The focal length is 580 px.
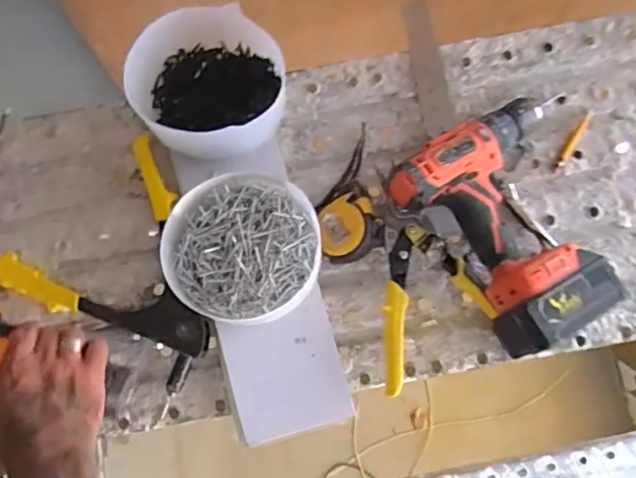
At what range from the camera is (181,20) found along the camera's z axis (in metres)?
0.59

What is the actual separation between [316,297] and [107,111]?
325 mm

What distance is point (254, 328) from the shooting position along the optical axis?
60.7 centimetres

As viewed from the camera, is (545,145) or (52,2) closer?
(545,145)

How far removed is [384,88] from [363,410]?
1.75 m

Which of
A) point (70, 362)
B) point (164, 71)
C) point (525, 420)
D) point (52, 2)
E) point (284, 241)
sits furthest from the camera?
point (525, 420)

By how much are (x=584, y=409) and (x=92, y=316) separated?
209.3 centimetres

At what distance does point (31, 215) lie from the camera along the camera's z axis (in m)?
0.67

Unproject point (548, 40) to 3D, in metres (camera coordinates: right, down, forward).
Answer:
(0.273, -0.234, 0.683)

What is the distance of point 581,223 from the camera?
2.130 feet

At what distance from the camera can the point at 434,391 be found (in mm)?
2299

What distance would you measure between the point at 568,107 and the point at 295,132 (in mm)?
319

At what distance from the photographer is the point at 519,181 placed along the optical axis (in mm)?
658

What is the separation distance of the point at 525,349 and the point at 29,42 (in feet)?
2.80

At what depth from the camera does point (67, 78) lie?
0.98 m

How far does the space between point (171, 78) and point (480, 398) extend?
6.557 ft

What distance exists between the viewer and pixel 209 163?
635 millimetres

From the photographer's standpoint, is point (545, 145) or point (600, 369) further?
point (600, 369)

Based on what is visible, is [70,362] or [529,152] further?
[529,152]

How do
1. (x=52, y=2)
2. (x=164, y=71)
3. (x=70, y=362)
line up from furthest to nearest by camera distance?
(x=52, y=2)
(x=164, y=71)
(x=70, y=362)

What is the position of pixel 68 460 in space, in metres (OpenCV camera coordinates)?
(-0.196, 0.174, 0.453)

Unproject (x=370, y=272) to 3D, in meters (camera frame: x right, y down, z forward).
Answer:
(0.059, 0.037, 0.649)

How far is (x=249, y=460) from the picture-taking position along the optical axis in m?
2.24
